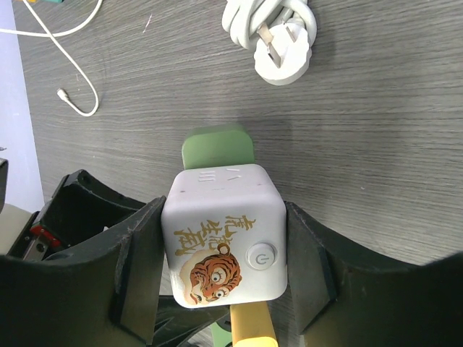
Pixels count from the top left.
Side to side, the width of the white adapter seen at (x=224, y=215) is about 54 mm.
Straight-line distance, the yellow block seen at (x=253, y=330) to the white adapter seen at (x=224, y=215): 93 mm.
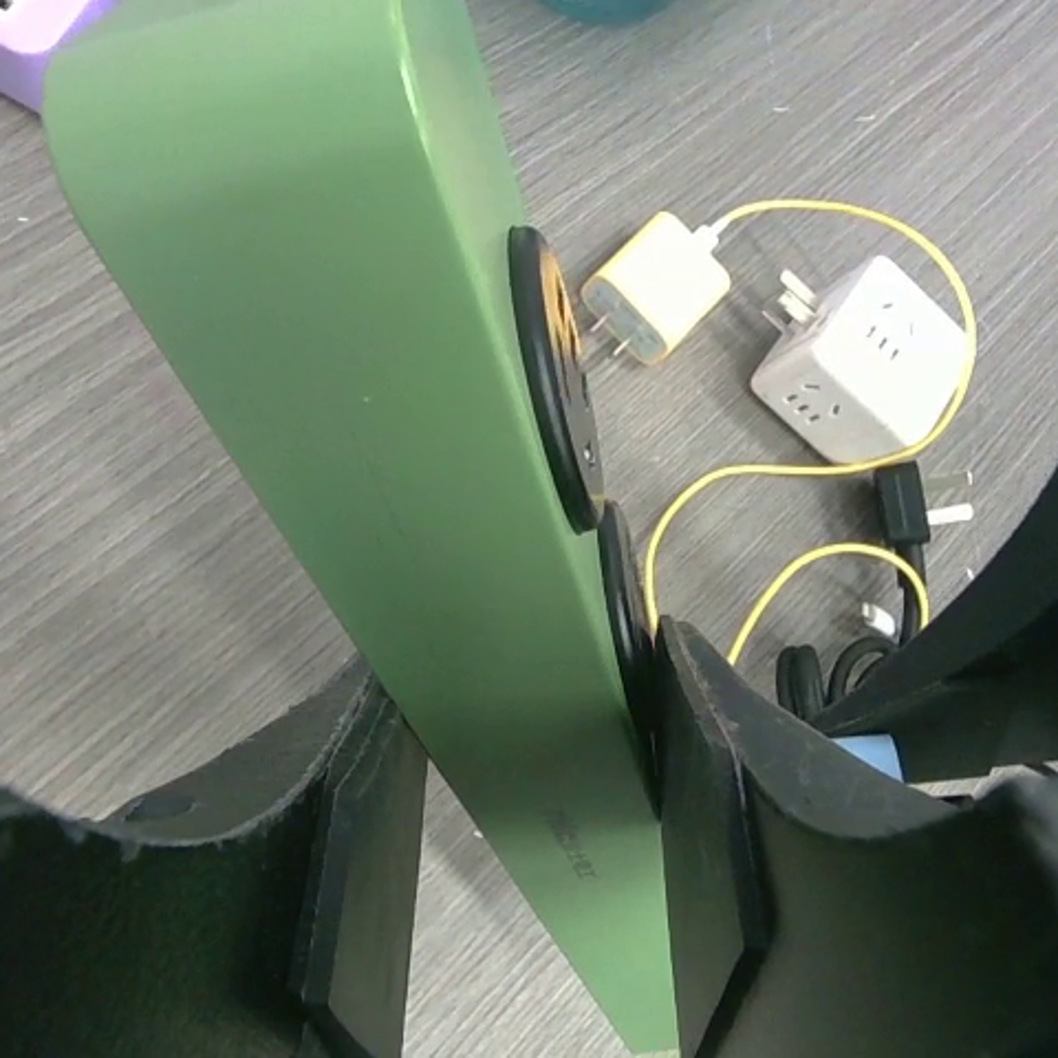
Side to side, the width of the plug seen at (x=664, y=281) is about 41 mm.
